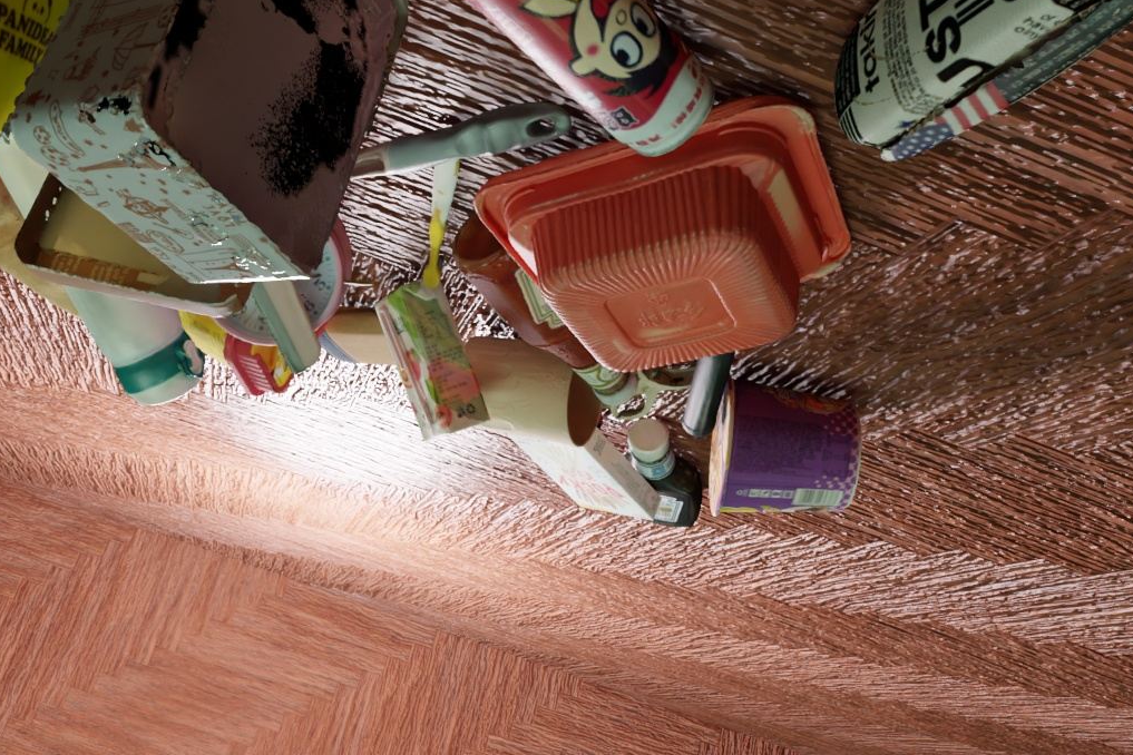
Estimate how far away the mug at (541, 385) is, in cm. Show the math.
Endpoints: (465, 342), (590, 440)
True span ≈ 13.4 cm
Span in pixels = √((590 - 465)² + (440 - 342)²) = 159 px
Focal length ≈ 1020 px
Depth = focal length · true span / span in pixels = 1020 · 13.4 / 159 = 86.0 cm
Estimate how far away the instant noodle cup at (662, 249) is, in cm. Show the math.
Endpoints: (486, 228), (815, 125)
True span ≈ 19.5 cm
Span in pixels = √((815 - 486)² + (228 - 125)²) = 345 px
Depth = focal length · true span / span in pixels = 1020 · 19.5 / 345 = 57.7 cm
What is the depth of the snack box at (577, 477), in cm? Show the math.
Endpoints: (510, 436), (653, 518)
True span ≈ 15.5 cm
Span in pixels = √((653 - 510)² + (518 - 436)²) = 165 px
Depth = focal length · true span / span in pixels = 1020 · 15.5 / 165 = 95.8 cm
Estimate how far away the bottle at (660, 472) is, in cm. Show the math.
Endpoints: (644, 418), (688, 527)
True span ≈ 11.5 cm
Span in pixels = √((688 - 644)² + (527 - 418)²) = 118 px
Depth = focal length · true span / span in pixels = 1020 · 11.5 / 118 = 99.4 cm
